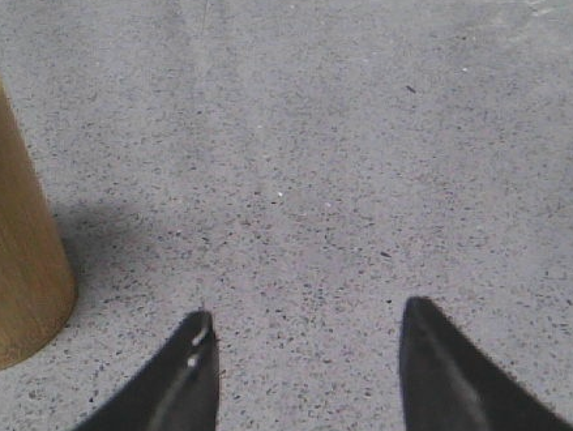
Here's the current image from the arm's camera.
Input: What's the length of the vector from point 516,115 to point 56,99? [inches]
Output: 13.4 in
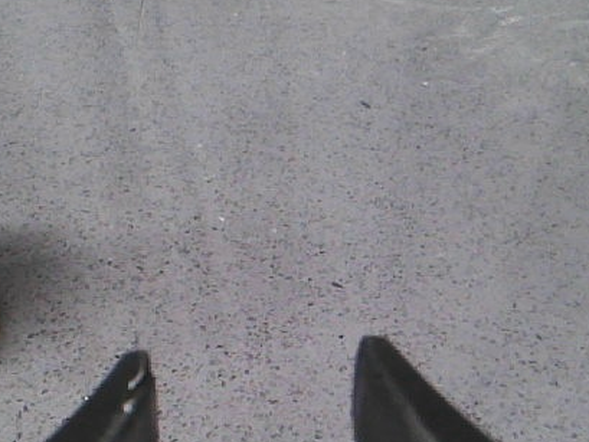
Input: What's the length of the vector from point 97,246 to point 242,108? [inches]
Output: 6.2 in
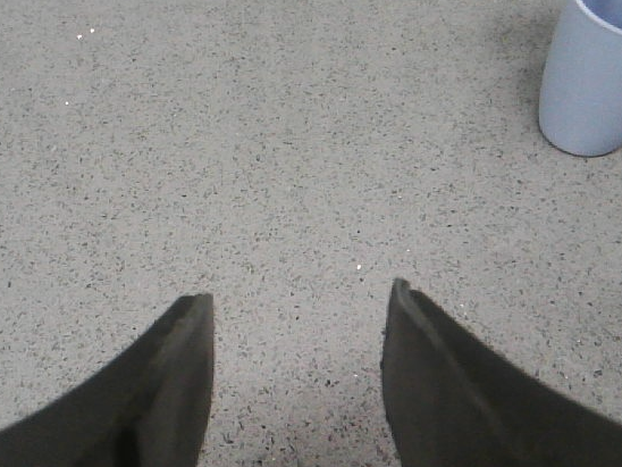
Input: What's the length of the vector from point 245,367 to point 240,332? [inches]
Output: 0.8 in
